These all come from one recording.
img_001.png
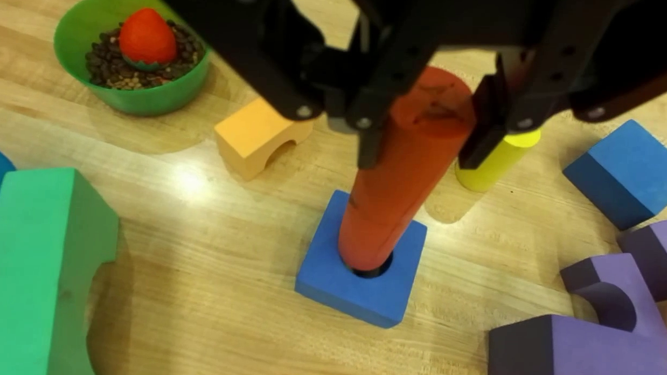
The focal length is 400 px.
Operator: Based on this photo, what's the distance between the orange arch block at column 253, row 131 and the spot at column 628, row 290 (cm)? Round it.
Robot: 36 cm.
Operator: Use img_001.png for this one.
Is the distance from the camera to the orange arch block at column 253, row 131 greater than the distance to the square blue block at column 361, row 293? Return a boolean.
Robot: True
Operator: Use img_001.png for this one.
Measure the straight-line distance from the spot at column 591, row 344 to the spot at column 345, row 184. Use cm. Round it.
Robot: 24 cm.
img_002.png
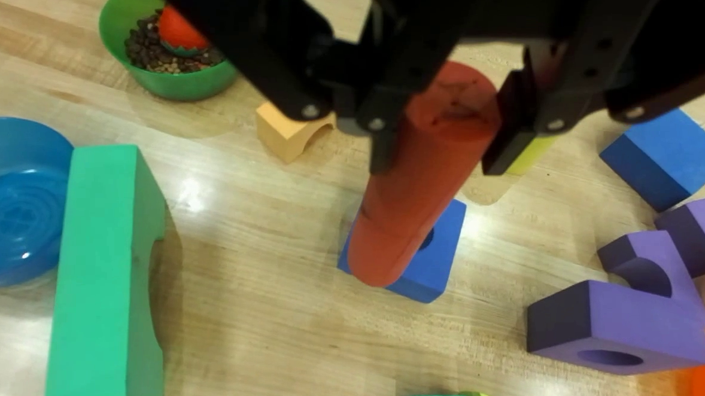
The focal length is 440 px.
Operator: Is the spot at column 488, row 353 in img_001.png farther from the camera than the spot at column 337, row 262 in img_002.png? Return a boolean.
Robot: False
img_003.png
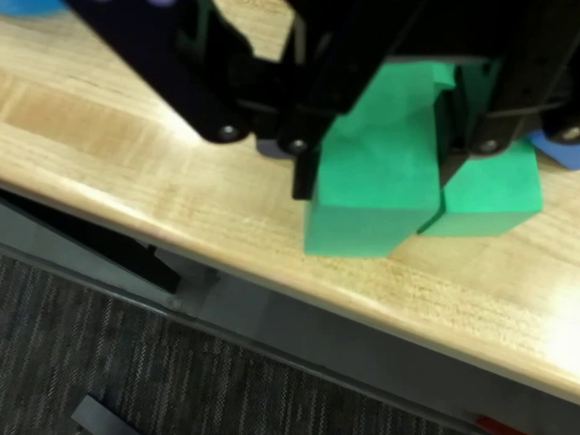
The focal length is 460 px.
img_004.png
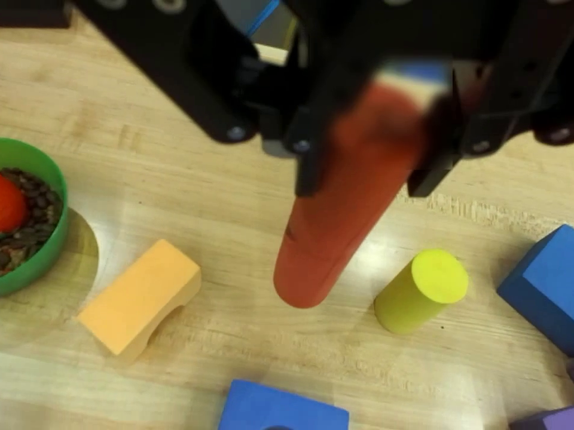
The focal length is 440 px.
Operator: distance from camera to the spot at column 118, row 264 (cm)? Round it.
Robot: 36 cm.
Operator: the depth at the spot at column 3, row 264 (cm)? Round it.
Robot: 32 cm.
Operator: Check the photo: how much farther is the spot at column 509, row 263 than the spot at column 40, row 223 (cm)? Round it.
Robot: 9 cm.
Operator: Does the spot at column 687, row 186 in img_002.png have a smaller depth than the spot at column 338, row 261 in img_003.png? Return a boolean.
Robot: False
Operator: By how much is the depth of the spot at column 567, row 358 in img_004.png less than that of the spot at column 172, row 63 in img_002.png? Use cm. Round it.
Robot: 9 cm.
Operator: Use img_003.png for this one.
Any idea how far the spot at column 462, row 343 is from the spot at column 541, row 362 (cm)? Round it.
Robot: 4 cm.
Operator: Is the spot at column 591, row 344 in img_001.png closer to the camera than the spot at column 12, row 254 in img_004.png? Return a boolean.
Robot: True
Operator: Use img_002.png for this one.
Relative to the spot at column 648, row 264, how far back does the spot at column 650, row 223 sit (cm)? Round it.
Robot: 8 cm.
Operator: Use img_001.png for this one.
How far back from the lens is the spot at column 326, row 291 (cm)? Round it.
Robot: 31 cm.
